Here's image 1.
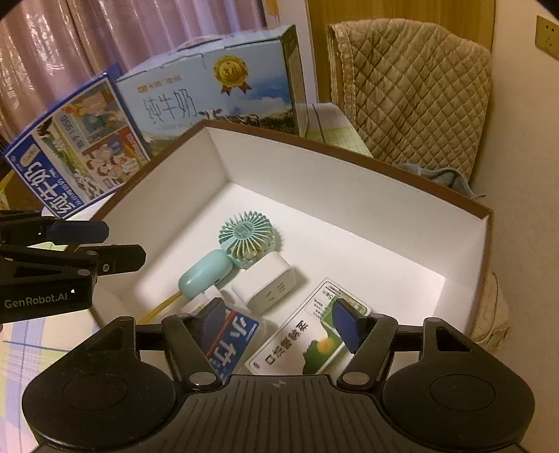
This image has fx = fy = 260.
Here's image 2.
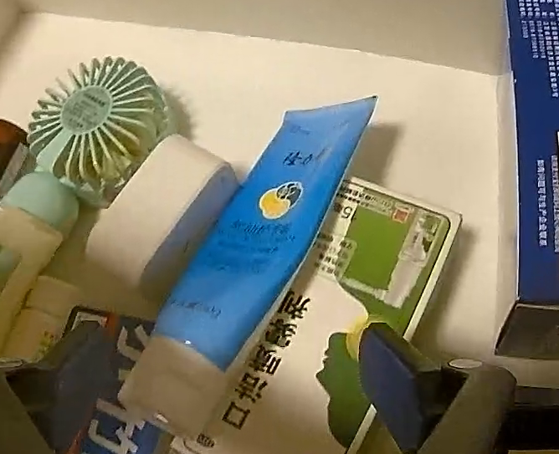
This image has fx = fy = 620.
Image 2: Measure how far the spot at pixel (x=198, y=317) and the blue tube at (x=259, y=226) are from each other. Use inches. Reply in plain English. It's about 1.7 inches.
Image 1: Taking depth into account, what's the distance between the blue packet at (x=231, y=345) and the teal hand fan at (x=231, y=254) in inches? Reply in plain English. Around 4.1 inches.
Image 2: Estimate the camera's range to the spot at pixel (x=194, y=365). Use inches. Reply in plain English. 7.2 inches, roughly.
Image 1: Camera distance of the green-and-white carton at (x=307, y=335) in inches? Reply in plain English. It's about 8.6 inches away.
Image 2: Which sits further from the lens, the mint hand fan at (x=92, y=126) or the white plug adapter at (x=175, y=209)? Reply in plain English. That would be the mint hand fan.
